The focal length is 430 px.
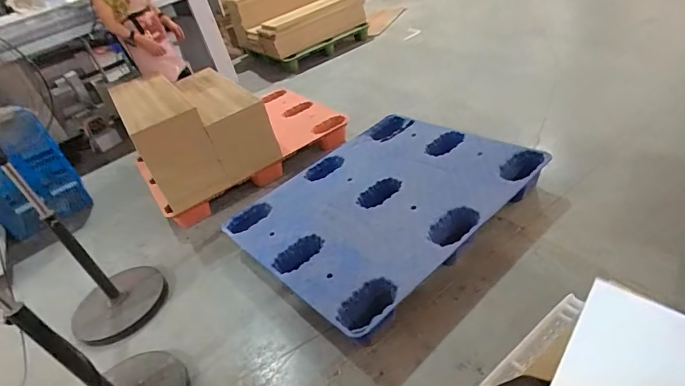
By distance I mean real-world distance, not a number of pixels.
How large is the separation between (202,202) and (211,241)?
0.263 metres

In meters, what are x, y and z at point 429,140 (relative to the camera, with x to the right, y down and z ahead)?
(0.440, -0.265, 2.178)

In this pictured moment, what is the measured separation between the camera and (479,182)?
183.2cm

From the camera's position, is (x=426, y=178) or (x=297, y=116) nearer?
(x=426, y=178)

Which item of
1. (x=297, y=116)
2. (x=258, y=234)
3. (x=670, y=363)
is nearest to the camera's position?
(x=670, y=363)

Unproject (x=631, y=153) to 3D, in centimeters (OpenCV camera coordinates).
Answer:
(140.4, -19.3, 208.5)

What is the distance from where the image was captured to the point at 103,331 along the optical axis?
1.753 metres

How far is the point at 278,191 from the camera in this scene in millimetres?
2095

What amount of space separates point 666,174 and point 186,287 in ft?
7.403

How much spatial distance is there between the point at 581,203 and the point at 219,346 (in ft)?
5.176

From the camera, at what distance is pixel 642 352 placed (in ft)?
1.482

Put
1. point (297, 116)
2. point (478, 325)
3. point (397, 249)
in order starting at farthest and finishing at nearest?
point (297, 116) > point (397, 249) > point (478, 325)

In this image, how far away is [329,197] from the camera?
194.4cm

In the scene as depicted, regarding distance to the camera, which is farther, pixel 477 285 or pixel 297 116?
pixel 297 116

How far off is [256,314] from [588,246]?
1.306 m

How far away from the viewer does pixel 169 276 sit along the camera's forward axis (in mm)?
2084

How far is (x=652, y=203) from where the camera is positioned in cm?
177.2

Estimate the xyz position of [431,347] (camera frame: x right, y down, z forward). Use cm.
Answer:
(30.1, 52.0, 144.7)

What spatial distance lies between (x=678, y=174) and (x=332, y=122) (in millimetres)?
1724

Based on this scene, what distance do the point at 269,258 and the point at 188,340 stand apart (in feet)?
1.466

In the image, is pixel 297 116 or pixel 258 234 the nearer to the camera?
pixel 258 234

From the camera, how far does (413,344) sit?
4.780 ft

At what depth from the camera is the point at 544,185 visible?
1.908 m
